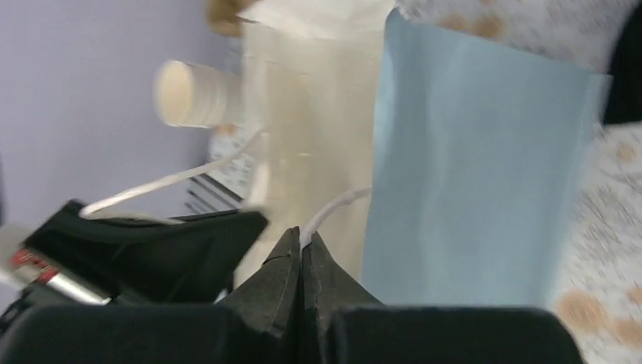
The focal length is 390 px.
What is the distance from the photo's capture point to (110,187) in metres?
0.667

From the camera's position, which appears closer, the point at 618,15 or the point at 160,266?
the point at 160,266

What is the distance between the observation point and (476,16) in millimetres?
438

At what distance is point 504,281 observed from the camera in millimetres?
401

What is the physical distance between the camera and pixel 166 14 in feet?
2.037

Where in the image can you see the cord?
(328, 210)

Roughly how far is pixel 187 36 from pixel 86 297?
22.56 inches

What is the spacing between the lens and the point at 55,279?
0.617 ft

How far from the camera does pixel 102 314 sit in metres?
0.032

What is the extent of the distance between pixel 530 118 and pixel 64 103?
608 millimetres

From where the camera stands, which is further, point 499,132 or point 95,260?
point 499,132

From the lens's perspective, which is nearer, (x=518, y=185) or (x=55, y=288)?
(x=55, y=288)

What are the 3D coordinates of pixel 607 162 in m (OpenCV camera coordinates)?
(0.270, -0.019, 0.378)

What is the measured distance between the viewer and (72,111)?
572mm

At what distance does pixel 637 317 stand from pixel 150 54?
2.333 ft

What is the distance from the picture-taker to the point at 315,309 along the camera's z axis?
74 millimetres

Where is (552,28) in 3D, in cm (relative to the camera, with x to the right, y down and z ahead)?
(22.9, -15.1, 39.6)

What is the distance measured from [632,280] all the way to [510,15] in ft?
0.935
